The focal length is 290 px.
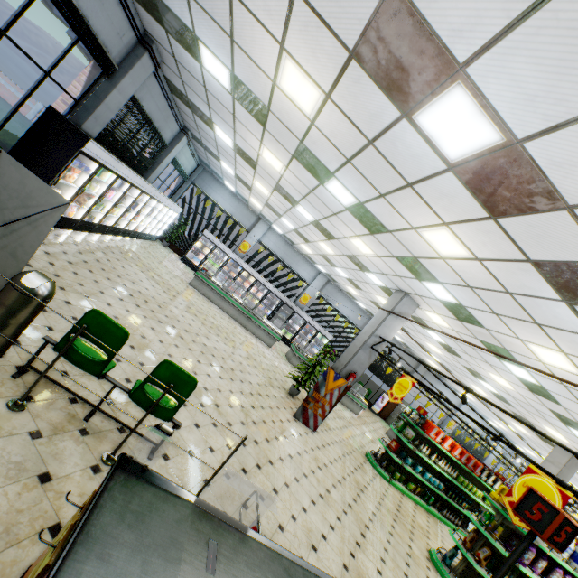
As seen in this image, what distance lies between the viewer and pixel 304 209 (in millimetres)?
9688

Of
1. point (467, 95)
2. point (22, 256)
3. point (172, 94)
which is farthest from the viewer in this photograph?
point (172, 94)

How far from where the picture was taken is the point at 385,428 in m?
18.2

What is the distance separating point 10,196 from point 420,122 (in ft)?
15.6

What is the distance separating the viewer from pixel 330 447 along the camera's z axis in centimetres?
801

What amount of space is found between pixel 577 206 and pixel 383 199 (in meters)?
2.92

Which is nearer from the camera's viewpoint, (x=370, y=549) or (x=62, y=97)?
(x=370, y=549)

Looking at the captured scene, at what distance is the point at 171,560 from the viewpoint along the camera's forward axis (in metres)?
1.56

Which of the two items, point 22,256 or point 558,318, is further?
point 558,318

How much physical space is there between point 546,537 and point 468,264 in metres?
4.47

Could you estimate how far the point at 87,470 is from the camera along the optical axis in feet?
8.88

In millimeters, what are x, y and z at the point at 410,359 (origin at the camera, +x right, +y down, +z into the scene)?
(8873, 5178, 21109)

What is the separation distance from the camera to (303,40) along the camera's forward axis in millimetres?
3578

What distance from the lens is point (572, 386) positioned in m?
6.45

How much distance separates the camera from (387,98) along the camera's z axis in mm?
3420

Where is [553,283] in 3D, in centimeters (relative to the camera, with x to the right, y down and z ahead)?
(371, -8, 405)

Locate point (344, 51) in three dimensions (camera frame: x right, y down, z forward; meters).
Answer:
(0.63, -2.71, 3.29)

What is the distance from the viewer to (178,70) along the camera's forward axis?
7.33 meters

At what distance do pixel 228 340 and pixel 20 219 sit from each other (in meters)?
7.05

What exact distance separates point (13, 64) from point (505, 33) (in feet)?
378

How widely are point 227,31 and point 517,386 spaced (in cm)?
1204

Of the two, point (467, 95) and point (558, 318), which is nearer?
point (467, 95)

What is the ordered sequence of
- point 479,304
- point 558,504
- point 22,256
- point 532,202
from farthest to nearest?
1. point 479,304
2. point 558,504
3. point 22,256
4. point 532,202
